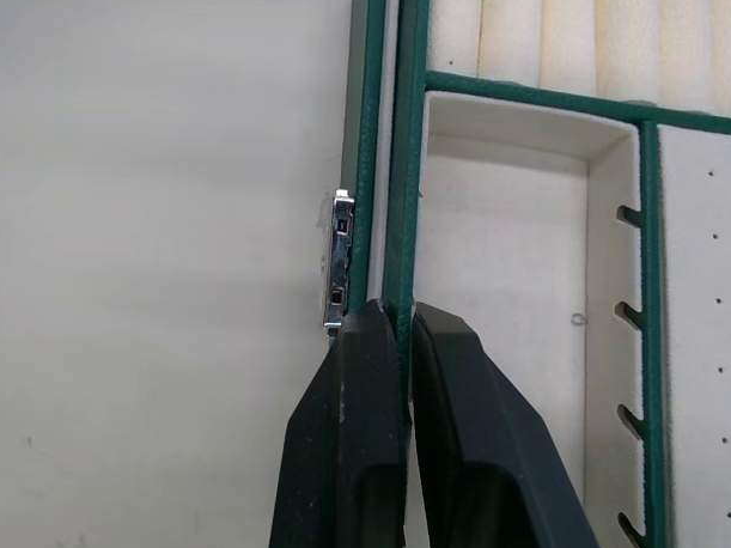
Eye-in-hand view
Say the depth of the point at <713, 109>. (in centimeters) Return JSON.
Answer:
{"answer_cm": 12.0}
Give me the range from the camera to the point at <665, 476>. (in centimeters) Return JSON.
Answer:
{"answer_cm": 9.8}
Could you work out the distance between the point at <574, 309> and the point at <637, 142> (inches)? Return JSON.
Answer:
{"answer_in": 1.7}
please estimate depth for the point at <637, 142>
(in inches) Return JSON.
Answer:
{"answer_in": 4.4}
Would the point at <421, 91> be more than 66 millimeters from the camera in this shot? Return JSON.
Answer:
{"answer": true}
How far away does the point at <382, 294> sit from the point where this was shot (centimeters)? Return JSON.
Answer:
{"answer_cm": 10.5}
